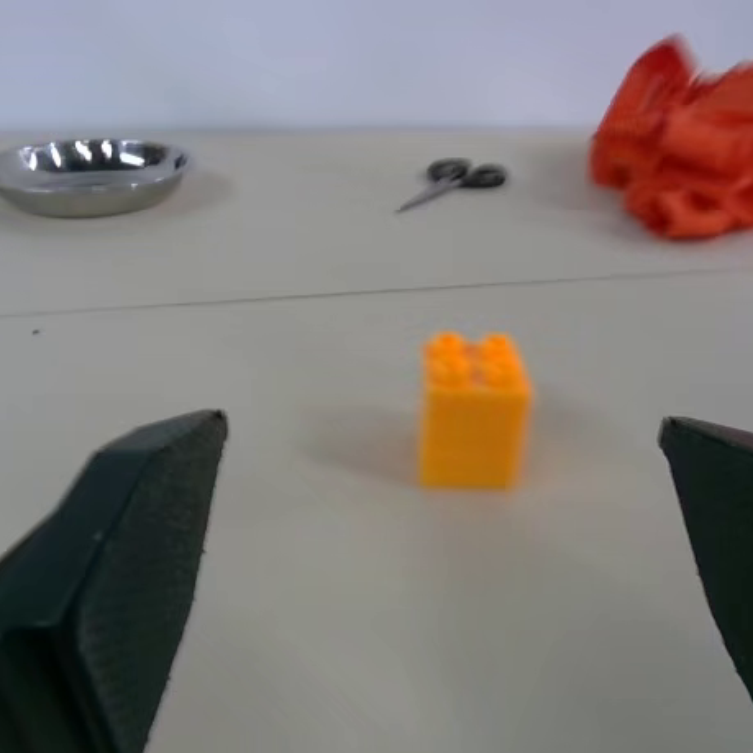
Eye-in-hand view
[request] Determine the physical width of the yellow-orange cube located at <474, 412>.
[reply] 33 mm
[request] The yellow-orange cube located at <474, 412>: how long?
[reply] 52 mm
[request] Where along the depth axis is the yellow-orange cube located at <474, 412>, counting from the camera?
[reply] 207 mm
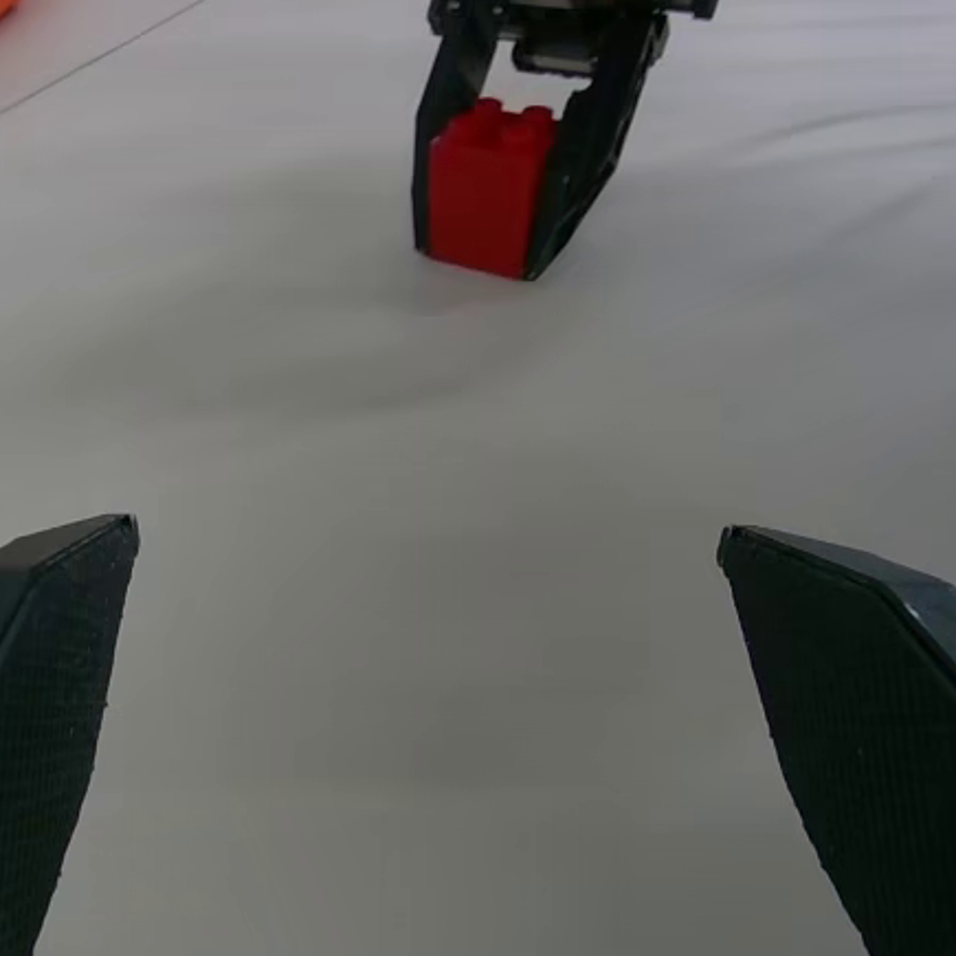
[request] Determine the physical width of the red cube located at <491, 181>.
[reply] 33 mm
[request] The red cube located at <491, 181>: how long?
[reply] 49 mm
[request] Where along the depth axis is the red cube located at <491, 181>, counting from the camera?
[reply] 255 mm
